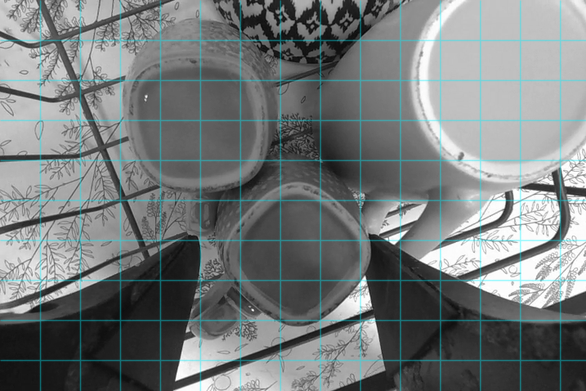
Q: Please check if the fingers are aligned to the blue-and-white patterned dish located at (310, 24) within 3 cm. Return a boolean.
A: False
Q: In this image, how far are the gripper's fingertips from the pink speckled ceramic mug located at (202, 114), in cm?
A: 6.5 cm
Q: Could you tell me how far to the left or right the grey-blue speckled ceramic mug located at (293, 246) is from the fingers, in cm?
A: Right: 0.4 cm
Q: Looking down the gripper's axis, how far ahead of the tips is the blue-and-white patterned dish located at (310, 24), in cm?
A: 8.3 cm
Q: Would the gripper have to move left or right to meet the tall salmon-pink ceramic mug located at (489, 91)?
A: Right
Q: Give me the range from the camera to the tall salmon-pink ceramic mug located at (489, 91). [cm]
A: 9.6 cm
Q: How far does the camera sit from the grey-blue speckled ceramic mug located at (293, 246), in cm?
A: 11.2 cm
